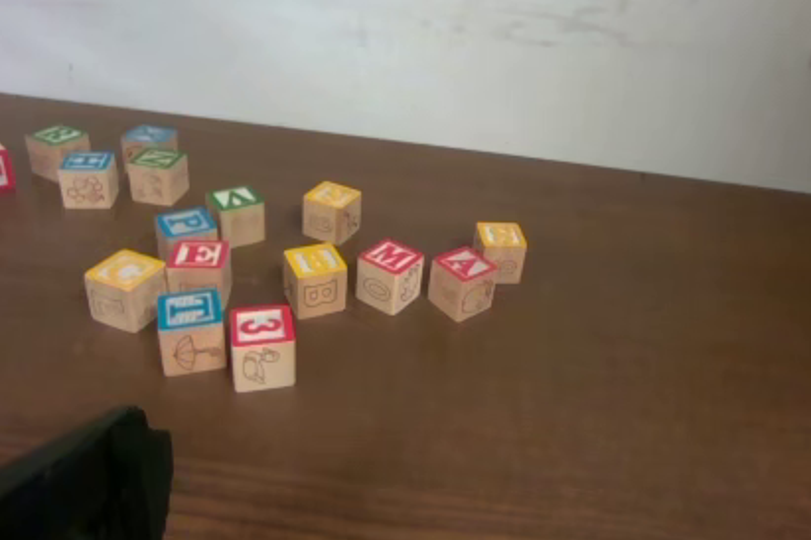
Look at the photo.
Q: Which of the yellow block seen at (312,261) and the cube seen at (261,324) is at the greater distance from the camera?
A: The yellow block.
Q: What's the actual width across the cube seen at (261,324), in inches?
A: 1.2 in.
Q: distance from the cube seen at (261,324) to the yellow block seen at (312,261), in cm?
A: 6.5 cm.
